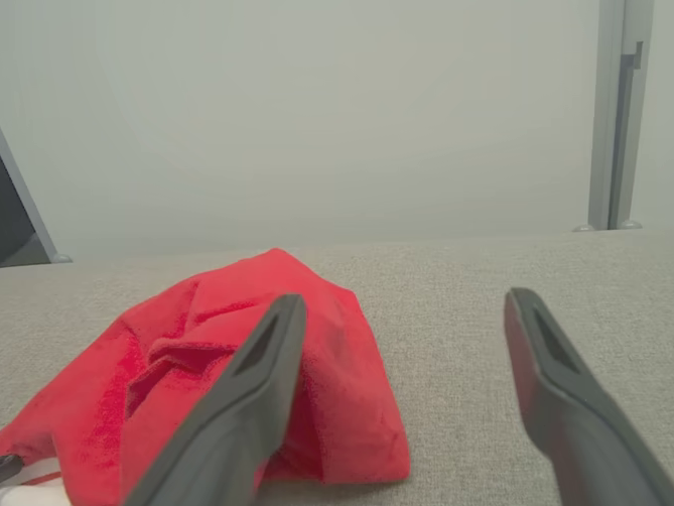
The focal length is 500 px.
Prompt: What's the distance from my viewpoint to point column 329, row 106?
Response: It's 75.5 centimeters away.

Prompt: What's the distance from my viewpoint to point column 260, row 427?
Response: It's 8.2 centimeters away.

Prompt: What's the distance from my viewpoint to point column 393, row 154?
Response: It's 76.4 centimeters away.

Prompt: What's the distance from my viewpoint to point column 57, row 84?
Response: It's 84.3 centimeters away.

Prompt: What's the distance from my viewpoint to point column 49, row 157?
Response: It's 91.2 centimeters away.

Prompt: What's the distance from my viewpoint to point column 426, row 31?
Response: It's 67.7 centimeters away.

